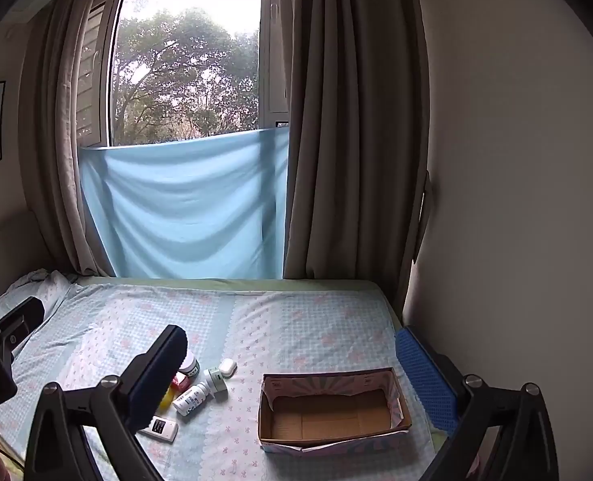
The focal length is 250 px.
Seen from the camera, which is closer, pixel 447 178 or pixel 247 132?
pixel 447 178

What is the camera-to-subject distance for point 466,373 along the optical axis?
22.21 inches

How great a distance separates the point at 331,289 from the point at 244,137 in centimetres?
76.8

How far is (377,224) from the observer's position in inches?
40.09

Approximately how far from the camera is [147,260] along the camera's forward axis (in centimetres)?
124.6

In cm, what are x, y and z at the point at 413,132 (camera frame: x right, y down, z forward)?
(45.0, -42.2, 81.6)

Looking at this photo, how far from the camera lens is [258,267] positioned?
1291mm

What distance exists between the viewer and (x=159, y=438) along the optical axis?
387mm

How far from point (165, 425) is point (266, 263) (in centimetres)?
94.5

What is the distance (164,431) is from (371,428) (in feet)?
1.666

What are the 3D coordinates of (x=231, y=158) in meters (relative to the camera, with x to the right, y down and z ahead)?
(-0.295, -0.380, 1.073)

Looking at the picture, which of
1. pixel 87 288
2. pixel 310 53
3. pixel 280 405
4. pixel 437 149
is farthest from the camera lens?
pixel 87 288

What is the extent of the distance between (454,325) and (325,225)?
2.052 ft

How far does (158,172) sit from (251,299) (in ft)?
2.586

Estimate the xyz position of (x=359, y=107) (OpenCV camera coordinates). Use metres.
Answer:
(0.240, -0.506, 0.823)

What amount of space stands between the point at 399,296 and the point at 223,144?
1.062 meters

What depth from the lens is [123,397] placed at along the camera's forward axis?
55 millimetres

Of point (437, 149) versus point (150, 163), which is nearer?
point (437, 149)

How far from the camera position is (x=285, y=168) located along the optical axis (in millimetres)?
1103

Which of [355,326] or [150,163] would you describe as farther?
[150,163]

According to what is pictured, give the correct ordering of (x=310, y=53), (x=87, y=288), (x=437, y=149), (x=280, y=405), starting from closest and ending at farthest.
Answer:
(x=280, y=405) < (x=310, y=53) < (x=437, y=149) < (x=87, y=288)

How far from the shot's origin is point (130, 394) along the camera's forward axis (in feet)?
0.185

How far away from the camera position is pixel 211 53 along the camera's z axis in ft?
2.914
